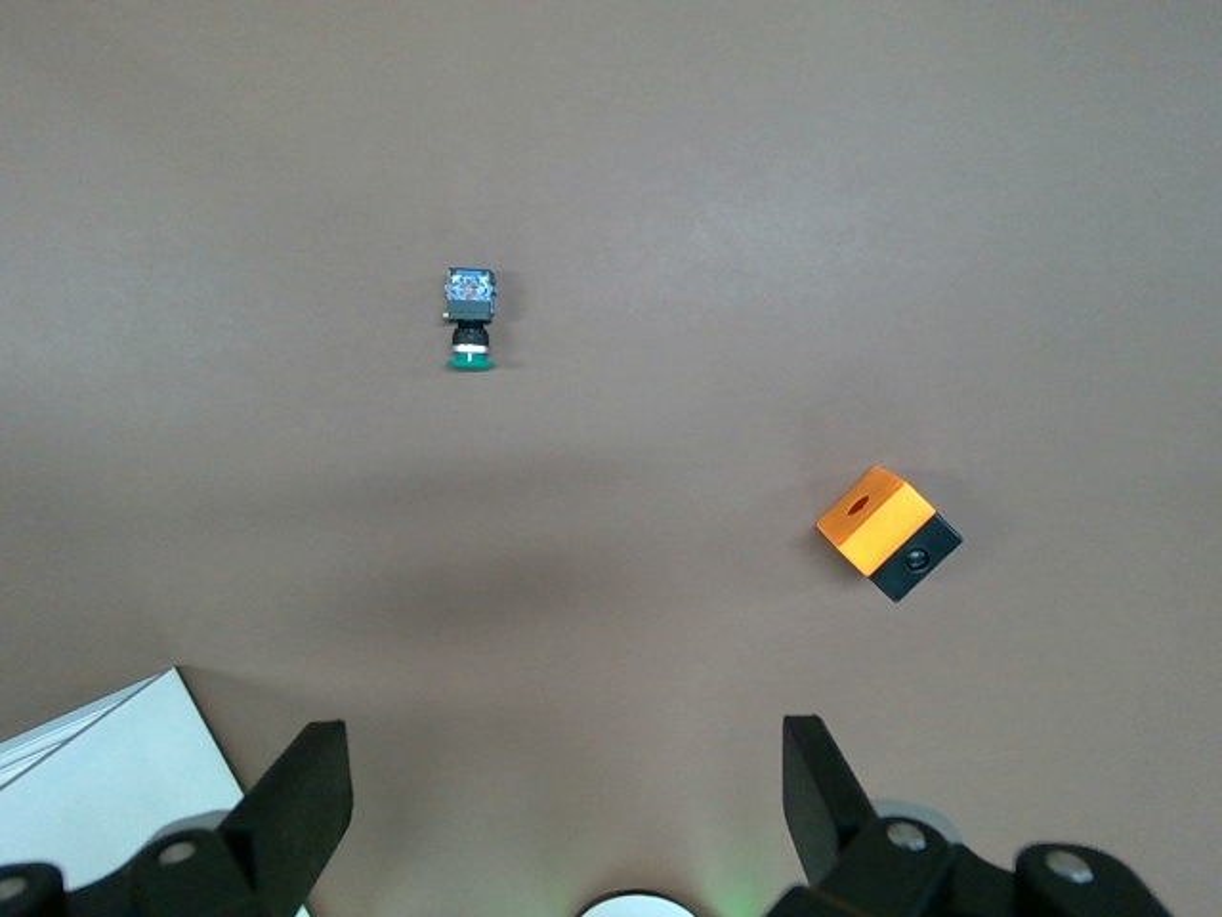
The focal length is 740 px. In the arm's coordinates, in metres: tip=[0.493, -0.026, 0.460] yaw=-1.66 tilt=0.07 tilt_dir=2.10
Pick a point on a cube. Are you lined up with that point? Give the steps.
Cube: at (886, 530)
Spot straight below the gripper: (628, 446)
Error right in the picture ≈ 0.196 m
Error up in the picture ≈ -0.054 m
Picture right, in the arm's axes = (cos(yaw), sin(yaw)) = (cos(-1.66), sin(-1.66)) = (-0.089, -0.996)
Picture up, in the arm's axes = (-sin(yaw), cos(yaw)) = (0.996, -0.089)
Move = error right × picture right + error up × picture up = 0.196 × (-0.089, -0.996) + (-0.054) × (0.996, -0.089) = (-0.071, -0.190) m
Target = tip + move = (0.493, -0.026) + (-0.071, -0.190) = (0.422, -0.216) m
Distance to move = √((-0.071)² + (-0.190)²) = 0.203 m
Lined up (within 0.02 m)? 0.203 ≥ 0.02, so no
